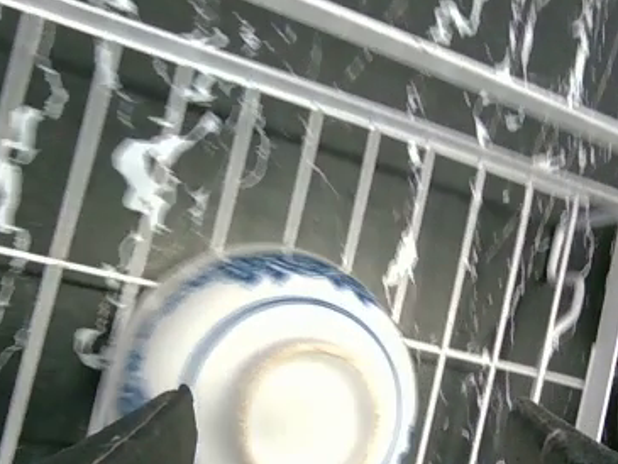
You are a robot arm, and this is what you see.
1. Keeping the dish rack at 503,166 where it is, which way must the blue-and-white bowl at 283,403 be moved to reach it, right or left?
Right.
2. hey, quick one: if someone slid the blue-and-white bowl at 283,403 over to the dish rack at 503,166, would it be getting closer to the camera or farther from it?
Farther.
